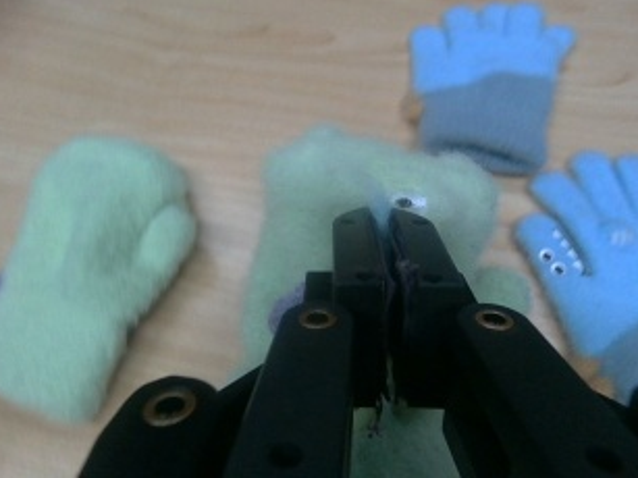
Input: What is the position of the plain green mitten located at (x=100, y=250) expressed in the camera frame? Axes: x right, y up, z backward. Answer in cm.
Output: [-8.9, -0.9, -17.3]
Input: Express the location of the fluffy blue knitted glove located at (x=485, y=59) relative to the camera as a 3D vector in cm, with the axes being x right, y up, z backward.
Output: [8.1, 9.0, -24.0]
